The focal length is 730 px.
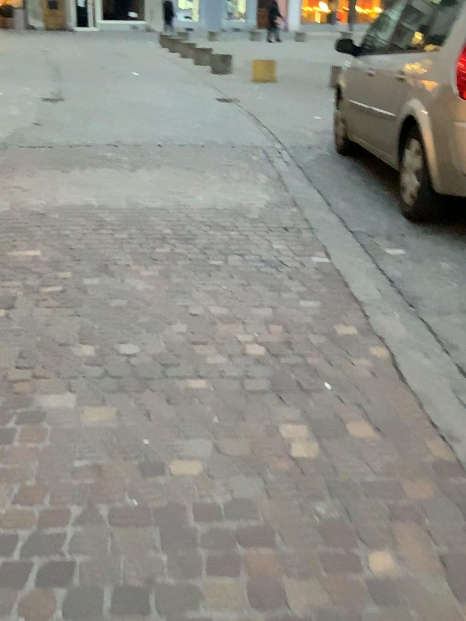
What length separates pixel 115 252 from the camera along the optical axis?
14.0 feet

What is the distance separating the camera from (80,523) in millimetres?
1957

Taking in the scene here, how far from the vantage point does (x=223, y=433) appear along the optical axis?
2.44m

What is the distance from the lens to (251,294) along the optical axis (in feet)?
12.1

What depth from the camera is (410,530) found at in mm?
2005

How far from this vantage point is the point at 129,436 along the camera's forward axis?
2389 millimetres

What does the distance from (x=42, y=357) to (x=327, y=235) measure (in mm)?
2345

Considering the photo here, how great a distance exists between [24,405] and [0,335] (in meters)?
0.68

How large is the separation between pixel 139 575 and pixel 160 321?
5.40ft

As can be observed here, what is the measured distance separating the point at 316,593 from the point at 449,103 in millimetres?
3577

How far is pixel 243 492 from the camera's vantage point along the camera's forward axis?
2.13 m

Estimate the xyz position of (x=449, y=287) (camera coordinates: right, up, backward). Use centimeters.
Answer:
(114, 12, -391)

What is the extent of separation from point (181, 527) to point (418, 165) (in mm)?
3638

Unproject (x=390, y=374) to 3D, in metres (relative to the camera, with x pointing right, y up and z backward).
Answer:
(0.62, -0.25, -2.92)

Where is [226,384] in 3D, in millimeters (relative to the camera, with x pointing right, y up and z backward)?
(-25, -281, -2771)

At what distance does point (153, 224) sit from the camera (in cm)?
484

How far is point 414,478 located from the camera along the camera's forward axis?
2249 mm
